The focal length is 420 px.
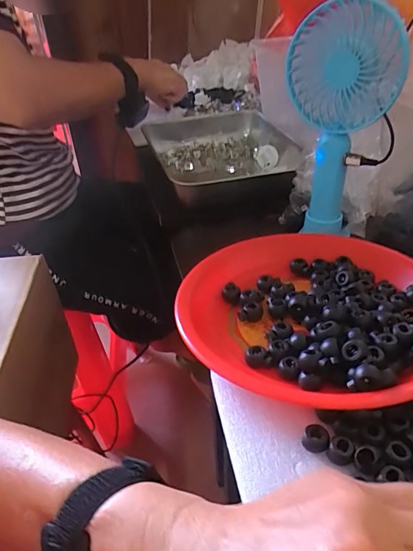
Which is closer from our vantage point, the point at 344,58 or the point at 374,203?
the point at 344,58

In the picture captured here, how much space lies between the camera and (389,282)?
39.2 cm

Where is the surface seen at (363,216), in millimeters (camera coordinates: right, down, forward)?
(173, -63, 473)

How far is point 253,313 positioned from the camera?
1.210 ft

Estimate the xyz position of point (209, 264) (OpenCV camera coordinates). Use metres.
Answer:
(0.003, -0.010, 0.420)

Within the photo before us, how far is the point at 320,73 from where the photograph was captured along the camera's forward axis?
40.4 centimetres

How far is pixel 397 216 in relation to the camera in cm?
47.7

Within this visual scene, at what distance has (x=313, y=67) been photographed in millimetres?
406

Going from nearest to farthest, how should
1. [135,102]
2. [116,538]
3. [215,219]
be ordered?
[116,538], [215,219], [135,102]

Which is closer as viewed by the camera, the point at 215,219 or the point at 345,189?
the point at 345,189

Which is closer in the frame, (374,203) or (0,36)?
(374,203)

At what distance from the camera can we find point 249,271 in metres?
0.435

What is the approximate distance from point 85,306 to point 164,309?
16.0 centimetres

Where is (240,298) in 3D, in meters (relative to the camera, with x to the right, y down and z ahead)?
(0.031, 0.022, 0.384)

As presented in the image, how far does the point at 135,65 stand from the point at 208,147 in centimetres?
17.7

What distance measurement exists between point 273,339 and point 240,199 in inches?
10.05

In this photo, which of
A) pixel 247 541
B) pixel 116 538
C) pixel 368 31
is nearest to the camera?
pixel 247 541

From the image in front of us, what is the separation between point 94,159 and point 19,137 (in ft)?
1.844

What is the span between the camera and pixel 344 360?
0.292m

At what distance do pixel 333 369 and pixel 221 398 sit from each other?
0.272 ft

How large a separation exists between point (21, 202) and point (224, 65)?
573 millimetres

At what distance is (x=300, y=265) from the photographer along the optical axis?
43.0 cm

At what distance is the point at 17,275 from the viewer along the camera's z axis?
1.959 feet
